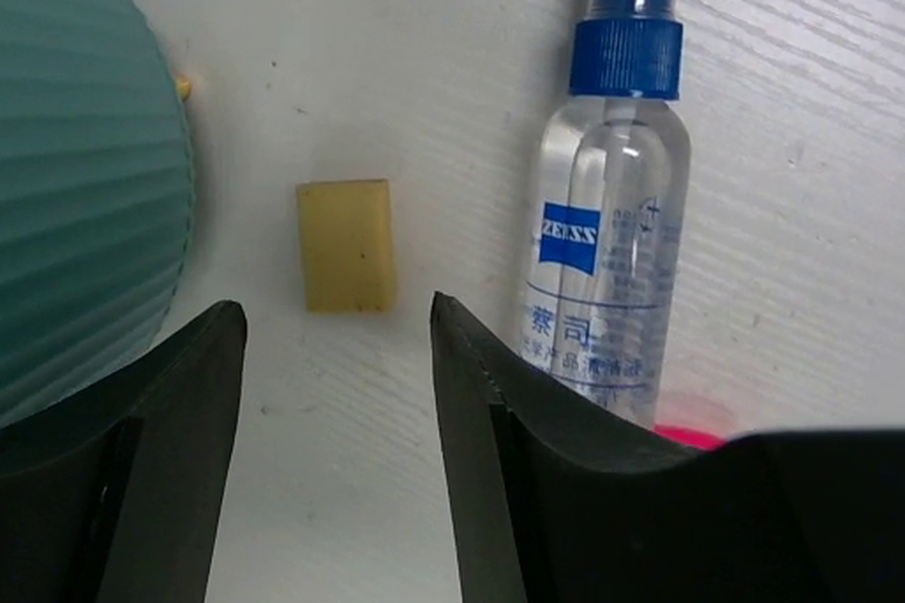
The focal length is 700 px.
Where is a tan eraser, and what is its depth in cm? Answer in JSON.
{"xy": [344, 245], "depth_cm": 17.2}
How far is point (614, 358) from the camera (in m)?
0.15
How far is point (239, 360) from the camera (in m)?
0.14
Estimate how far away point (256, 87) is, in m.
0.18
